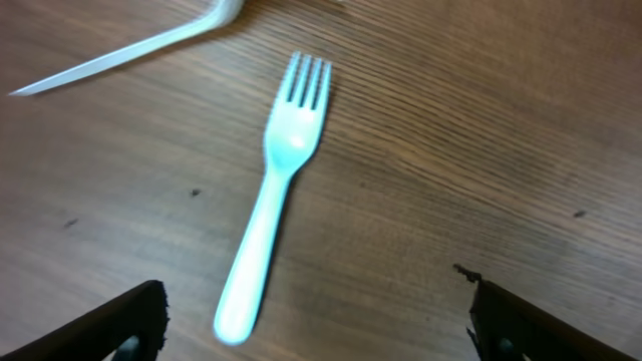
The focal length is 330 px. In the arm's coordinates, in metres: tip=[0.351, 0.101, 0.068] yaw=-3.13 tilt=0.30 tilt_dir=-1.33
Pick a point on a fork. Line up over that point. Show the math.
Fork: pixel (295, 120)
Spot straight below the gripper: (330, 221)
Gap right in the picture ≈ -0.018 m
Gap up in the picture ≈ 0.052 m
Picture right, in the arm's axes = (cos(yaw), sin(yaw)) = (cos(-3.13), sin(-3.13)) = (-1.000, -0.012)
Picture up, in the arm's axes = (-sin(yaw), cos(yaw)) = (0.012, -1.000)
Move = gap right × picture right + gap up × picture up = -0.018 × (-1.000, -0.012) + 0.052 × (0.012, -1.000) = (0.019, -0.052) m
Goal = tip + move = (0.351, 0.101) + (0.019, -0.052) = (0.370, 0.049) m
Length of the move = √(0.019² + (-0.052)²) = 0.055 m
Lined up before moving (within 0.02 m)? 0.055 ≥ 0.02, so no
